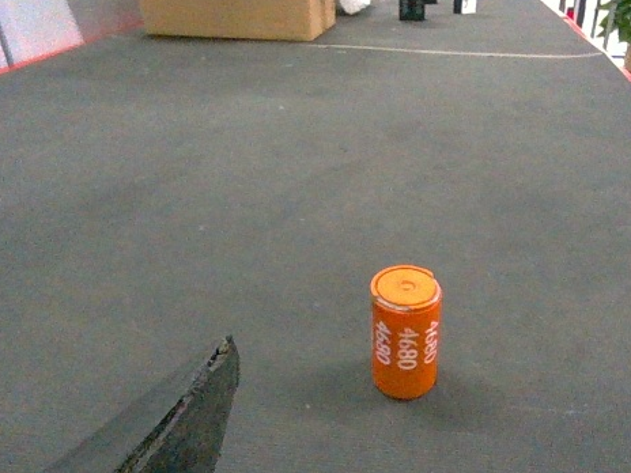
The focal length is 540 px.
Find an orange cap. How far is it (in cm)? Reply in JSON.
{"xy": [407, 330], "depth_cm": 33.5}
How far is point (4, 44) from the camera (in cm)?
116.9
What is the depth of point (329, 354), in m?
0.403
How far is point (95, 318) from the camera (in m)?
0.436
